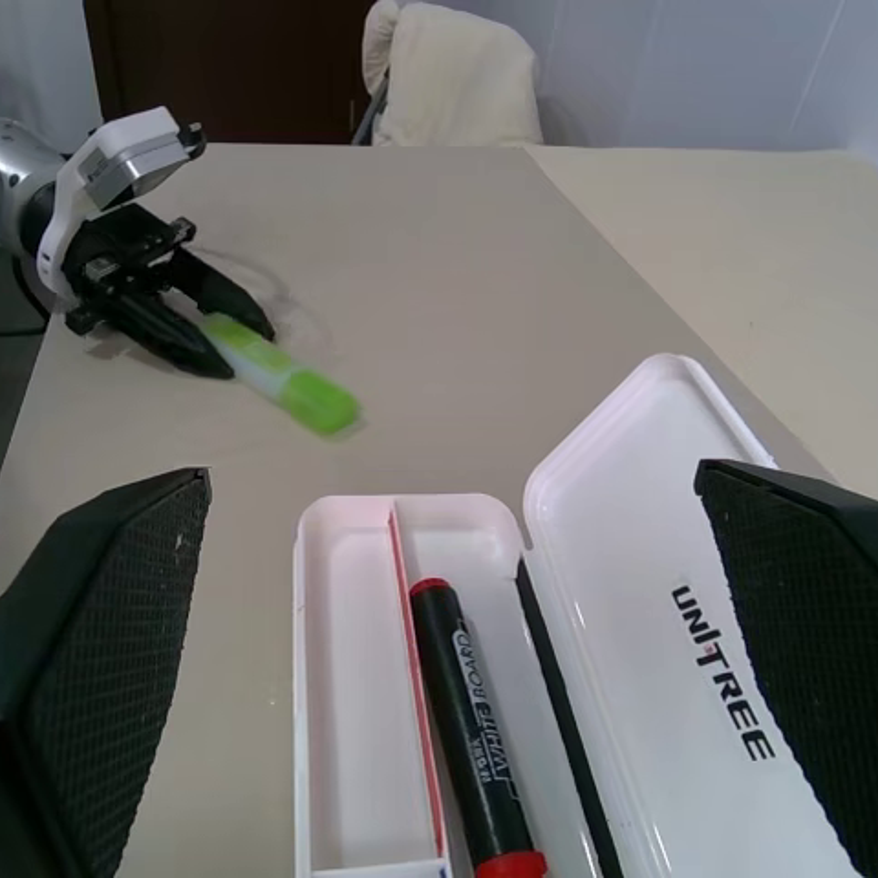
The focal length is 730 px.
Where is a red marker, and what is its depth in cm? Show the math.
Pixel: (474, 732)
Edge pixels: (441, 742), (497, 724)
Span in pixels = sqrt((497 - 441)^2 + (742 - 724)^2) = 59 px
Actual span ≈ 1.8 cm
Depth = focal length * actual span / span in pixels = 730 * 1.8 / 59 = 22.3 cm
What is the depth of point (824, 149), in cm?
83.4
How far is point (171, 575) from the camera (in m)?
0.087
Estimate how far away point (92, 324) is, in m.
0.383
